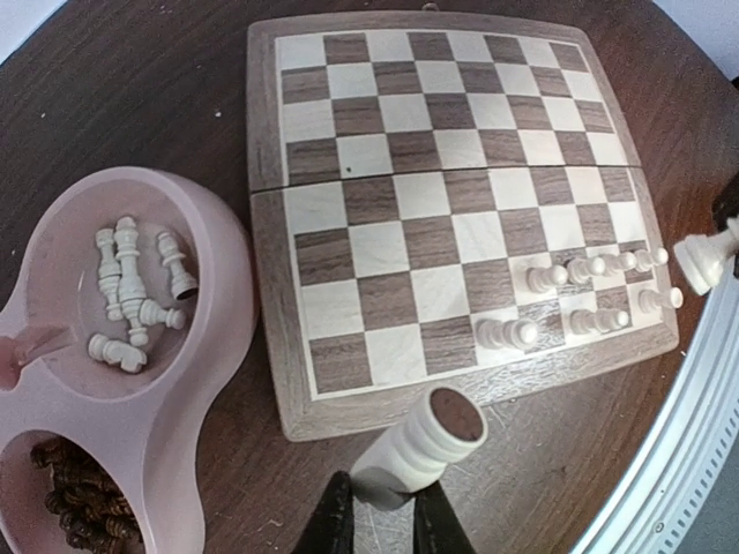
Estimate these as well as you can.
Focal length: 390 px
The picture puts the spot at pixel column 237, row 73 at a depth of 0.250 meters.
Between the spot at pixel column 416, row 66 and the spot at pixel column 89, row 356, the one lying at greater depth is the spot at pixel column 416, row 66.
Depth-wise, of the spot at pixel column 611, row 47 and the spot at pixel column 62, row 316, the nearer is the spot at pixel column 62, row 316.
The board @ column 267, row 231 sits 0.212 meters from the camera.
The camera sees the spot at pixel column 56, row 263 at a depth of 0.185 meters.
Judging by eye, the spot at pixel column 137, row 428 is 0.165 meters from the camera.
